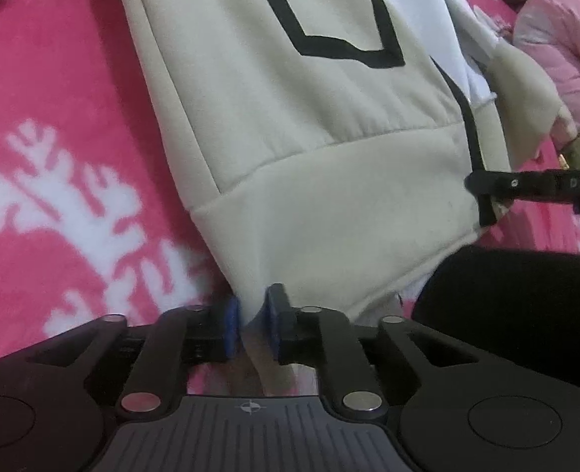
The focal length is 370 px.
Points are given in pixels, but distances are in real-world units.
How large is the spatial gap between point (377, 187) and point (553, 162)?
0.514 m

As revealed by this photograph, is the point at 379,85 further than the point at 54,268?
Yes

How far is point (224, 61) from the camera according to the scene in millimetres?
151

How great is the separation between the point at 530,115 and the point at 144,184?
361mm

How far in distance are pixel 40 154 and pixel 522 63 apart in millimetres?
401

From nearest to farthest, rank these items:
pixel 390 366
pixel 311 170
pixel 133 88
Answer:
pixel 390 366, pixel 133 88, pixel 311 170

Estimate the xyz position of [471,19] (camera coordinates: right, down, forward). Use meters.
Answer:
(0.187, -0.207, 0.293)

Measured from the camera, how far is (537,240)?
377 mm

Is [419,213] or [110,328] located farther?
[419,213]

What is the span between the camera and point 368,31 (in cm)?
22.5

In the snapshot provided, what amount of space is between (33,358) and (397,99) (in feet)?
0.758

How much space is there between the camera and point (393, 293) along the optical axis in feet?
0.654

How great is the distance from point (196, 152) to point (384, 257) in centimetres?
11.1

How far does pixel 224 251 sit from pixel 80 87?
3.56 inches

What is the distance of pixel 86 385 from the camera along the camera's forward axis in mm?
62

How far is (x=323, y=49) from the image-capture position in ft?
0.639

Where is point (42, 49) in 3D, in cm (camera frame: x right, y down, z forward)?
(-10.4, -7.8, 11.8)

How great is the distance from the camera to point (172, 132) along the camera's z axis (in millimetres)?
135

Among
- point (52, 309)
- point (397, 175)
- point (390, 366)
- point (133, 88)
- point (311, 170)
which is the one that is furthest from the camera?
point (397, 175)

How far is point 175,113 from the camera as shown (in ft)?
0.440

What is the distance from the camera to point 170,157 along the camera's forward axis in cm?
13.8

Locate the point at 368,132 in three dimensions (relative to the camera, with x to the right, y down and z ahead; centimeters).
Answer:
(4.4, -5.6, 19.9)
